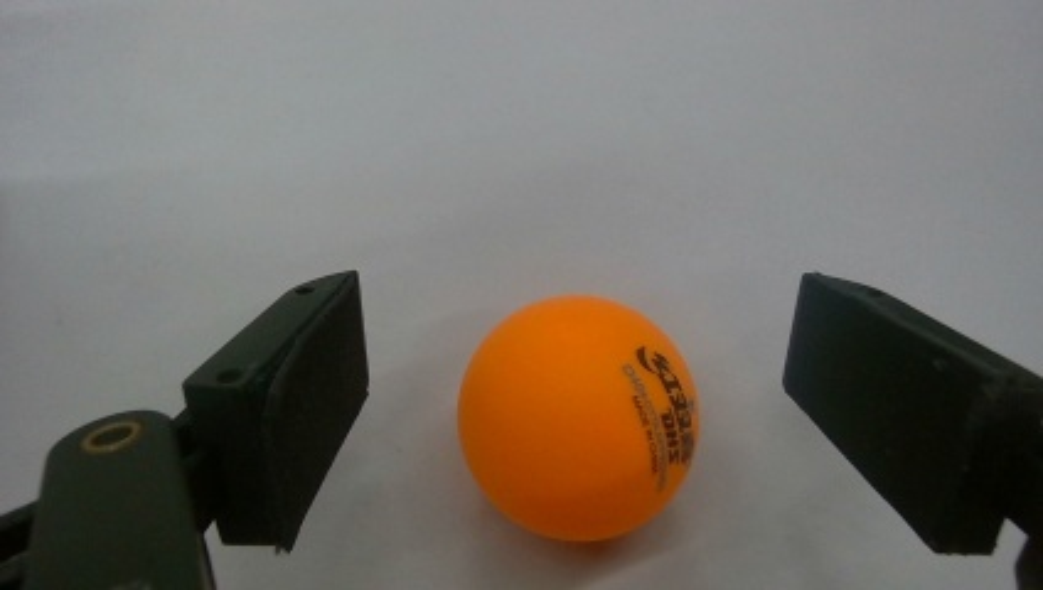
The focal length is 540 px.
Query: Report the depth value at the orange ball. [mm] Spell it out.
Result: seventy-five millimetres
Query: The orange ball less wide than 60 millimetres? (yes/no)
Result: yes
